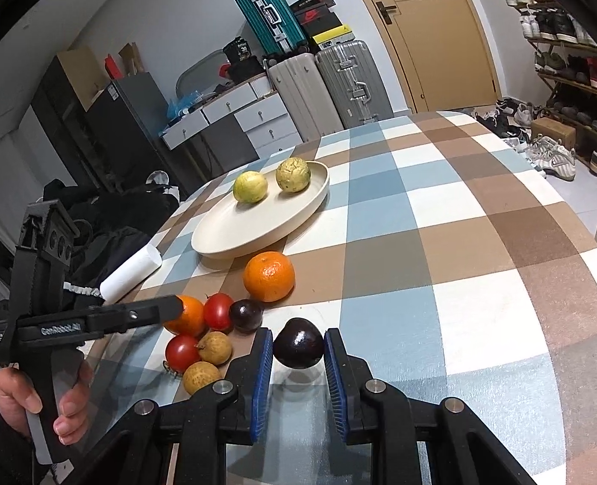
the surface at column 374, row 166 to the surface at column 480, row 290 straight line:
24 cm.
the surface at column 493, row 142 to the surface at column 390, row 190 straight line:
19 cm.
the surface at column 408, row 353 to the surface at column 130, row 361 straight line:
28 cm.
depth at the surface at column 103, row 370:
24 cm.
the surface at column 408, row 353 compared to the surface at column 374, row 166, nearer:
The surface at column 408, row 353.
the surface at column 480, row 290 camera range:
14 cm.
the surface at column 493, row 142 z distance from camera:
27 cm.
